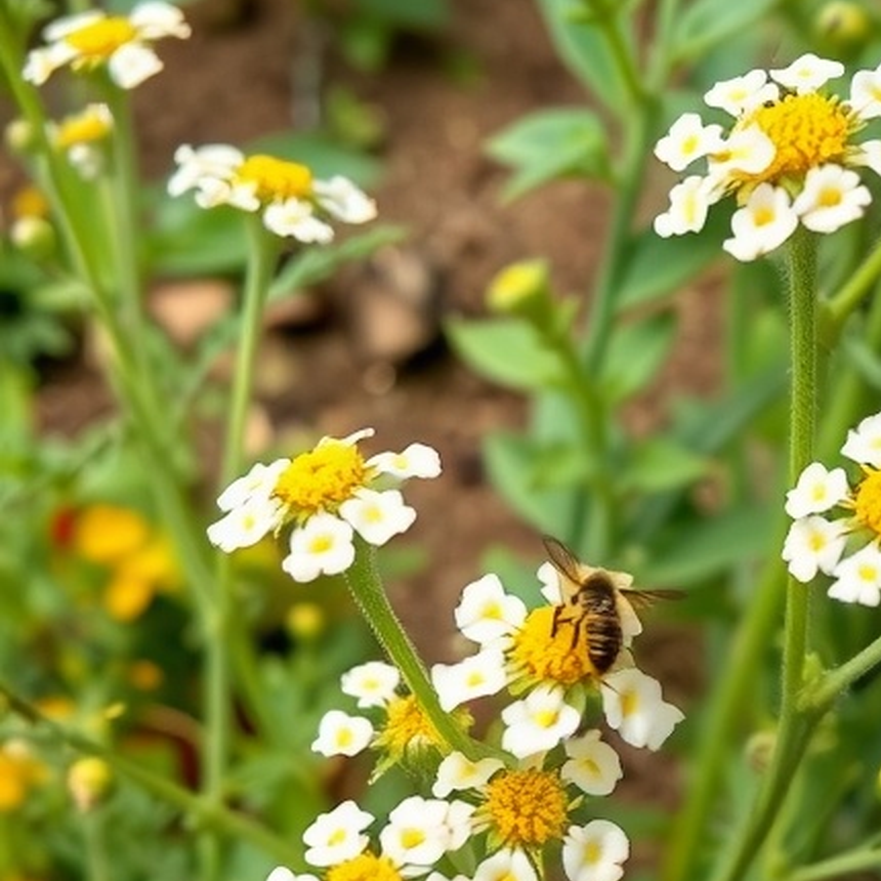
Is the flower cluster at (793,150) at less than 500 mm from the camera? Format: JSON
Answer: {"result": true}
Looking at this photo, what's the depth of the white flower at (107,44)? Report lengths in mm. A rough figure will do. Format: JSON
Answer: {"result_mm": 474}
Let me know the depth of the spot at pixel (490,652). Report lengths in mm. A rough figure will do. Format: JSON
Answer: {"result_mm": 383}
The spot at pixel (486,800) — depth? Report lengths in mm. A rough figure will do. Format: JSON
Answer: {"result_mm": 383}
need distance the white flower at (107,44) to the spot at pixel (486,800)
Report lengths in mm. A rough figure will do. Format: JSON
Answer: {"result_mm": 165}
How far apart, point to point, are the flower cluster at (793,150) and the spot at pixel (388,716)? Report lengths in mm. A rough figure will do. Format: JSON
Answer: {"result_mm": 99}
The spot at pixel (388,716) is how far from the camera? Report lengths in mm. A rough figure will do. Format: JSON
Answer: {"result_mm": 401}
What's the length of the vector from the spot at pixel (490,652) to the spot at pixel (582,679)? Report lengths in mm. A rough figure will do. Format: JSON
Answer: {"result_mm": 14}
